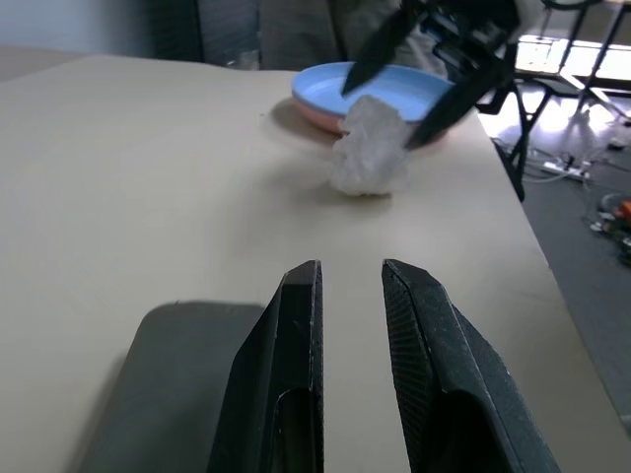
| the point at (433, 296) camera depth | 7.4cm |
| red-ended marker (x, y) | not in this picture |
| lens-to-salmon pink plate distance | 37.0cm |
| the point at (311, 307) distance from lens | 7.2cm |
